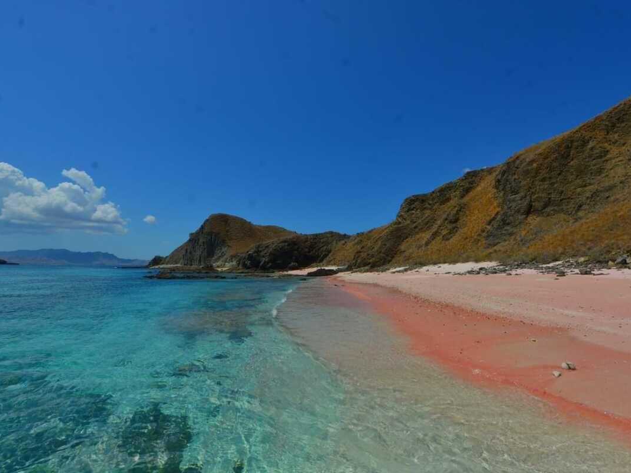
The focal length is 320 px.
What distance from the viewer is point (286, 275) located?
76811 millimetres

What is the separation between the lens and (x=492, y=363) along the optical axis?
24.2 ft

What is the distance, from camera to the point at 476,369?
7206mm

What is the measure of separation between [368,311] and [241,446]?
11.9 metres

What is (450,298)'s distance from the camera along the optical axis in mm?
16658

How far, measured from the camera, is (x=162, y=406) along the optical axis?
6207mm

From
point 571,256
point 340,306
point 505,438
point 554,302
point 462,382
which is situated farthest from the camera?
point 571,256

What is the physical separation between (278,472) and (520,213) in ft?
140

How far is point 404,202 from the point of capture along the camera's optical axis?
6754 cm

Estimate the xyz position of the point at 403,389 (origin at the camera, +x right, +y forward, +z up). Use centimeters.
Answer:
(178, 641, -309)

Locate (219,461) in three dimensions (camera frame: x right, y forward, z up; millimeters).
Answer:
(-1344, 4467, -3166)

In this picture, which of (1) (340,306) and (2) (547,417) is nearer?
(2) (547,417)

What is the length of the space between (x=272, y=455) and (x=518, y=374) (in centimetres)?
530

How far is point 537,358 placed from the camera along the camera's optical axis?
7295 mm

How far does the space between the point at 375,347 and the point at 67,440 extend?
7195mm

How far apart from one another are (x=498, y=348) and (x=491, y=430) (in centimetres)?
415

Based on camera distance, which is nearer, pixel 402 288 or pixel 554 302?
pixel 554 302

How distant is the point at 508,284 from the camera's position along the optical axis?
17.7 m

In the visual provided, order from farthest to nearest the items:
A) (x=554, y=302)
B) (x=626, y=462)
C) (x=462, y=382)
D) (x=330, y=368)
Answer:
(x=554, y=302)
(x=330, y=368)
(x=462, y=382)
(x=626, y=462)

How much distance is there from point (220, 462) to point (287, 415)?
4.95 ft

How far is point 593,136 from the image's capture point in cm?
3762

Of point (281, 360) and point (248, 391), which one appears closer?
point (248, 391)

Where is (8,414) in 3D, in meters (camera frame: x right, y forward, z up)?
(-5.67, 5.88, -3.30)
